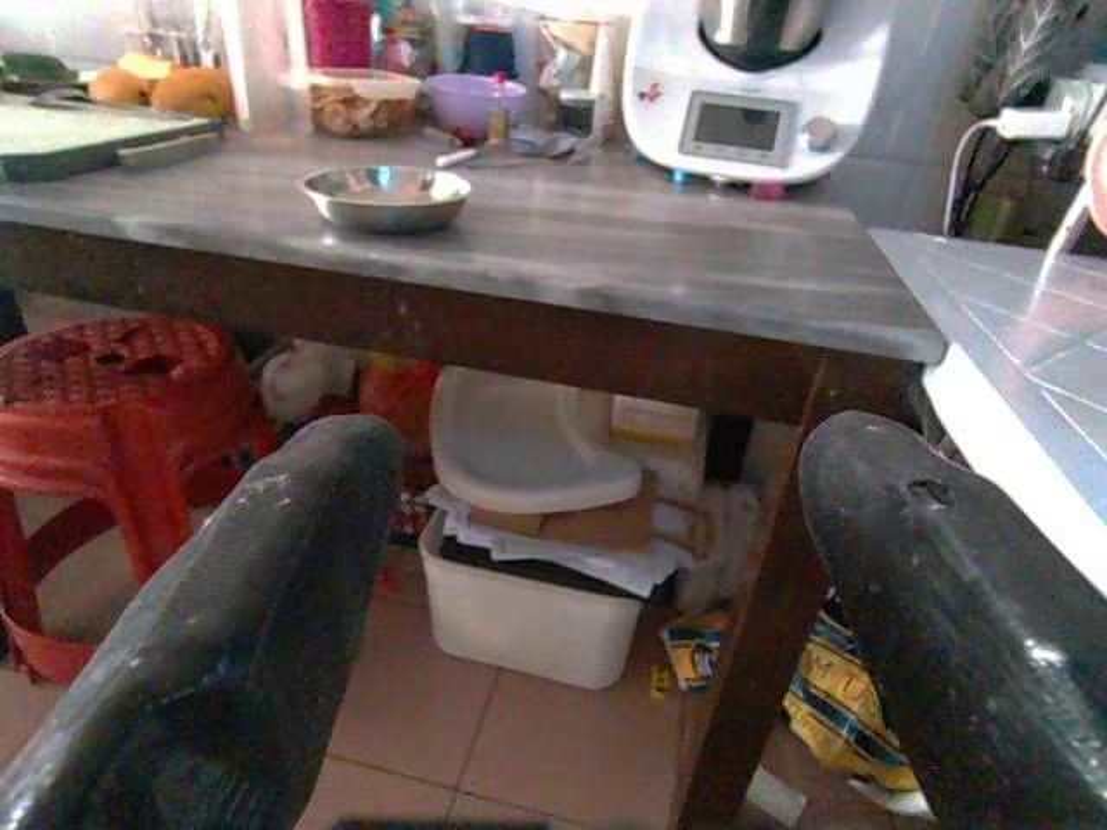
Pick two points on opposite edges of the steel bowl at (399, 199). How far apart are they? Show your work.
True size ~ 10.9 cm
Opposite edges: (312, 199), (464, 199)
Apparent size = 464 - 312 = 152 px
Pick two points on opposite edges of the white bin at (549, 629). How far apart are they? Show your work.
True size ~ 29.9 cm
Opposite edges: (425, 573), (625, 663)
Apparent size = sqrt((625 - 425)**2 + (663 - 573)**2) = 219 px
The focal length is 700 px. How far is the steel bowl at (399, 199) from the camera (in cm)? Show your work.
Depth = focal length * true size / apparent size = 700 * 10.9 / 152 = 50.2 cm
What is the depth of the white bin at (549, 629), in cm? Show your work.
Depth = focal length * true size / apparent size = 700 * 29.9 / 219 = 95.6 cm
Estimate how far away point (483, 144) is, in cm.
86.5
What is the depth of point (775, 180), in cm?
76.1
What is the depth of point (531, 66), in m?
1.017
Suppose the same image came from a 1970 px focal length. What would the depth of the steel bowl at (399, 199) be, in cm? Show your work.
Depth = focal length * true size / apparent size = 1970 * 10.9 / 152 = 141.3 cm
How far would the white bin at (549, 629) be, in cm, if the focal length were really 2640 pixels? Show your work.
Depth = focal length * true size / apparent size = 2640 * 29.9 / 219 = 360.4 cm
